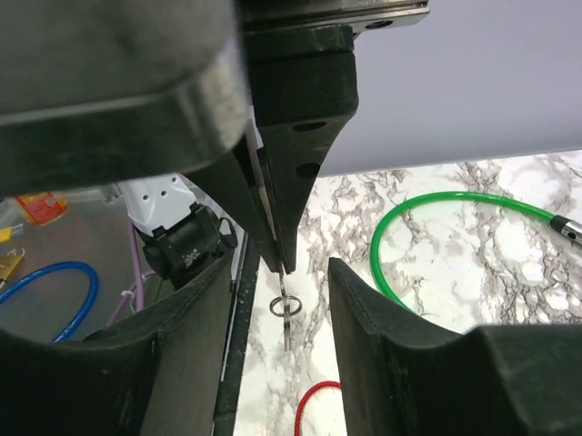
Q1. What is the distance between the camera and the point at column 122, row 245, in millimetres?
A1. about 600 millimetres

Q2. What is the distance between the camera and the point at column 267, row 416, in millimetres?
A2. about 363 millimetres

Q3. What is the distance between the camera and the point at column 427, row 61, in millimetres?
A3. about 564 millimetres

